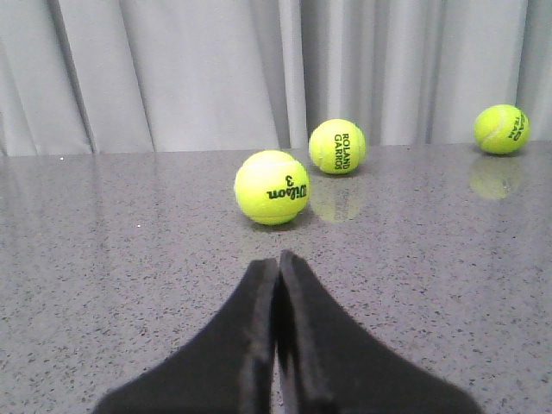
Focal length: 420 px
**How much farther from the viewer is the point at (49, 91) than the point at (490, 321)?
A) 19.9 centimetres B) 38.8 centimetres C) 75.5 centimetres**
B

**Tell me which of the point at (358, 21) and the point at (507, 287) is more distant from the lens.
A) the point at (507, 287) B) the point at (358, 21)**
B

**Estimate the distance that separates the point at (49, 91) and the point at (507, 287).
A) 64.6 centimetres B) 117.1 centimetres**
A

**Is the gap between the camera and the point at (422, 40) smaller than 100 centimetres?
A) No B) Yes**
B

**Would the point at (505, 106) be farther from the viewpoint than the point at (194, 257)?
A) No B) Yes**
B

